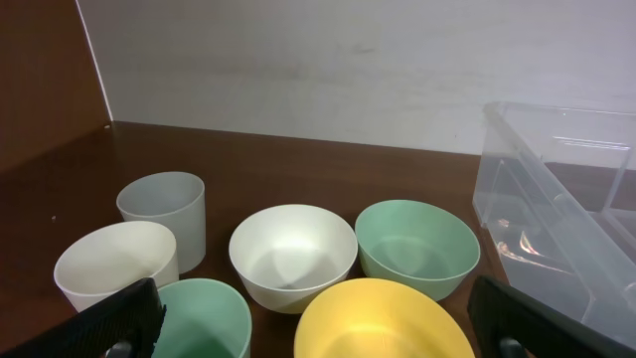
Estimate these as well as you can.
what in-plane offset gets the end effector aligned with the yellow bowl at (x=370, y=318) in the wrist cam view
(in centimetres) Use signs: + is right and up.
(4.2, -14.8)
Could you work out how far sideways the hand needs to shift to line up with the container at (x=292, y=243)? (in centimetres) Use signs: + is right.
-2.9
I'm aiming for the teal bowl at (x=420, y=252): left or right from here?
right
What forward advance puts the fingertips level with the yellow bowl at (x=370, y=318)? (in centimetres)
11.8
